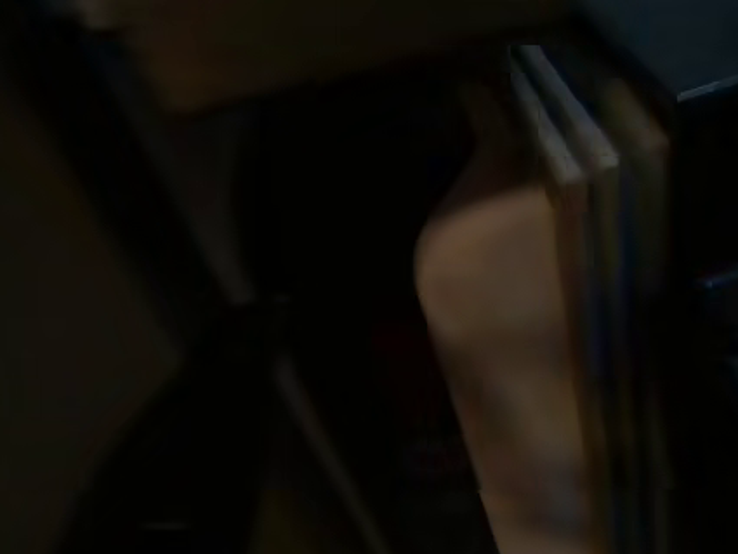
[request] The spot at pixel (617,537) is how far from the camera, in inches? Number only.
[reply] 4.7
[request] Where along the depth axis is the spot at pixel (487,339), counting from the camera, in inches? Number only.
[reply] 4.0
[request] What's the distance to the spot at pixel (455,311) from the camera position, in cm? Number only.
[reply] 9.9
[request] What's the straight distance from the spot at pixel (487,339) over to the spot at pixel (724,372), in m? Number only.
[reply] 0.033
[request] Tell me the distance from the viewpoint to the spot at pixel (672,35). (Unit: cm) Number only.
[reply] 8.8
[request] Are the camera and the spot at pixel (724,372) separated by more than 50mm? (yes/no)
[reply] yes
